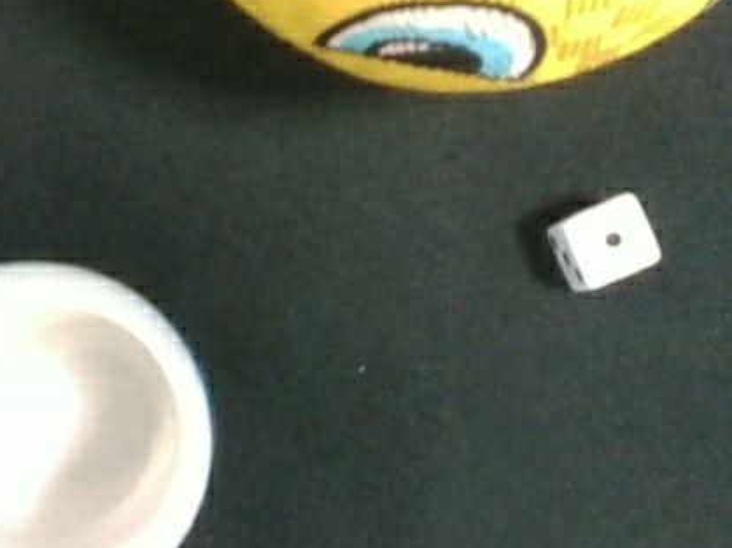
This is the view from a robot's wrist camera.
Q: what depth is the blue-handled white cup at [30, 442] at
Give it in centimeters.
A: It's roughly 22.0 centimeters from the lens.
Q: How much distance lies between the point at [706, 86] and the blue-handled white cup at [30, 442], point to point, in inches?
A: Just about 6.5 inches.
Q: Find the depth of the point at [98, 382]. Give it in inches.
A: It's roughly 8.9 inches from the lens.
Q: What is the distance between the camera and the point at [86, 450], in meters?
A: Approximately 0.224 meters.
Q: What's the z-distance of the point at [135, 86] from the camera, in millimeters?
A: 237 millimeters or so.
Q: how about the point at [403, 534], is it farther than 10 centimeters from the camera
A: yes
